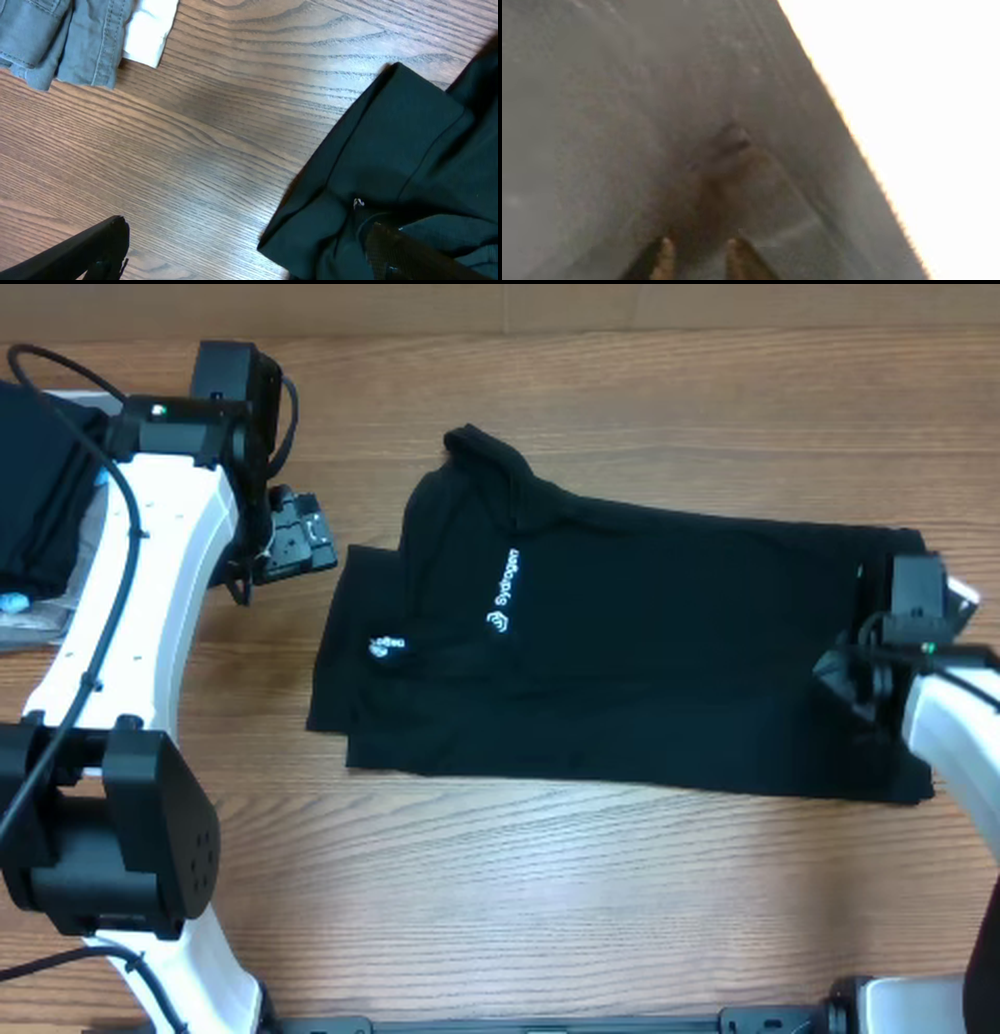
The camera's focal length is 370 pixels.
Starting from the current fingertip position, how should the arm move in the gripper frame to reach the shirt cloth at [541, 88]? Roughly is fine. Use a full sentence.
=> The arm brings its fingertips to the shirt cloth at [541, 88] by translating the gripper 6 cm left, 2 cm up and 6 cm forward.
